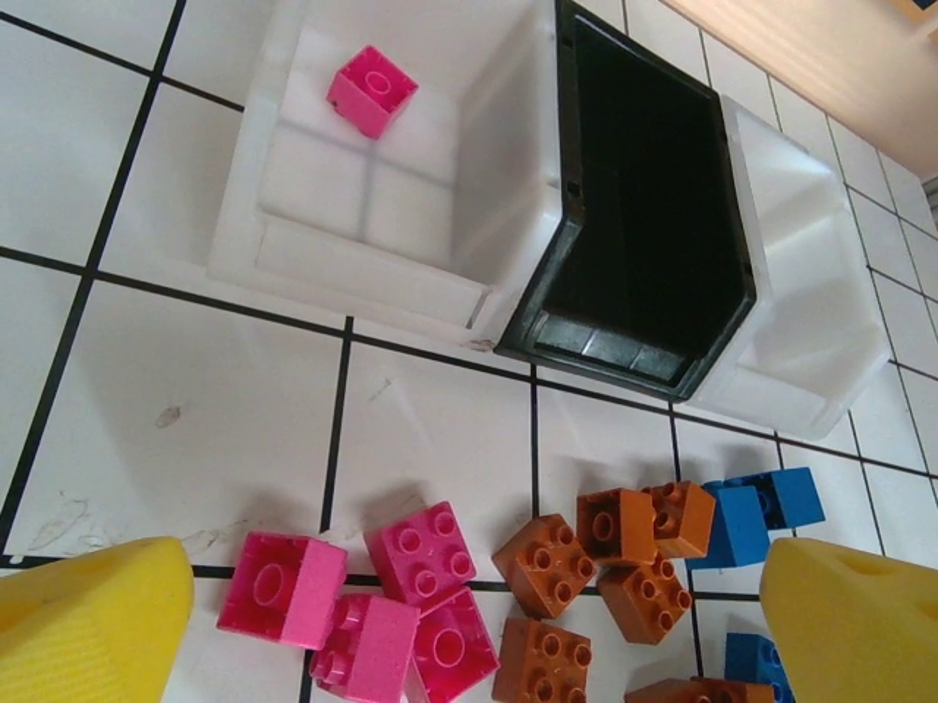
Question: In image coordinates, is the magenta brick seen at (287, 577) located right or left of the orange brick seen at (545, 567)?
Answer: Left

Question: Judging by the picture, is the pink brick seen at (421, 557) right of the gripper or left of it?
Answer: Left

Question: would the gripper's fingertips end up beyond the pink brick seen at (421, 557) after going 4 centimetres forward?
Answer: No

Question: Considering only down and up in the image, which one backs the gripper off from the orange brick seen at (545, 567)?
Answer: Up

